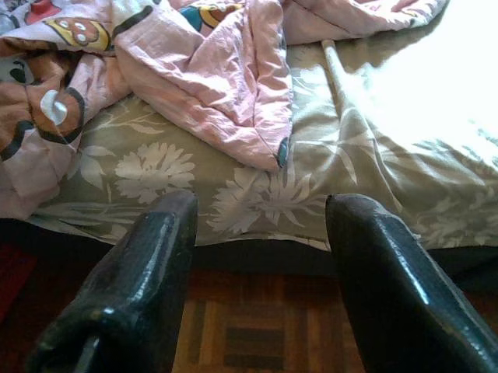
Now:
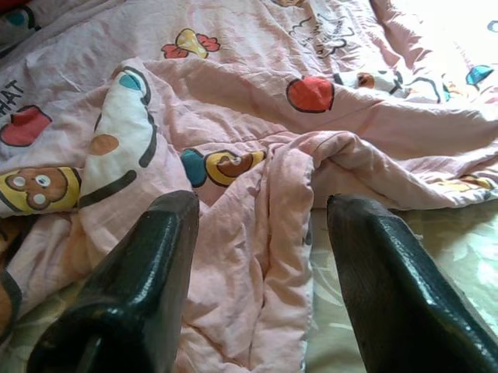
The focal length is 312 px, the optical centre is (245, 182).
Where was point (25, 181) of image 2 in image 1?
[68, 24]
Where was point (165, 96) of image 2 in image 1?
out of view
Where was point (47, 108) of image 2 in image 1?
[57, 2]
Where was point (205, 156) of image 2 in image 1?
[198, 7]
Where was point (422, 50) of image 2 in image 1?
out of view
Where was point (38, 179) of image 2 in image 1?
[77, 25]
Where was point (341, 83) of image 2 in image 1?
out of view
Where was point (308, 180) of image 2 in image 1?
[278, 1]
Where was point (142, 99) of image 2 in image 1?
out of view
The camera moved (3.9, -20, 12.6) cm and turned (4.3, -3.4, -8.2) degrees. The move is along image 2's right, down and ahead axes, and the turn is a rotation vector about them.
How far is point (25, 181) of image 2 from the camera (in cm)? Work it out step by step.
Match in image 1: (68, 24)
Lens distortion: small
Without the rotation = (68, 24) rotated by (-4.3, 3.4, 8.2) degrees = (118, 36)
Disparity in y = 36 - 181 = -145 px
Pixels from centre = 36 - 182 = -146 px
Depth = (focal length · move down - pixels from centre · move ahead) / disparity = (312 · (-20) - (-146) · 12.6) / (-145) = (-6240 - (-1839.6)) / (-145) = -4400.4 / (-145) = 30.3 cm
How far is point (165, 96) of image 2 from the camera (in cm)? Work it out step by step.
Match in image 1: out of view, so can't triangulate
Depth ≈ 40.2 cm
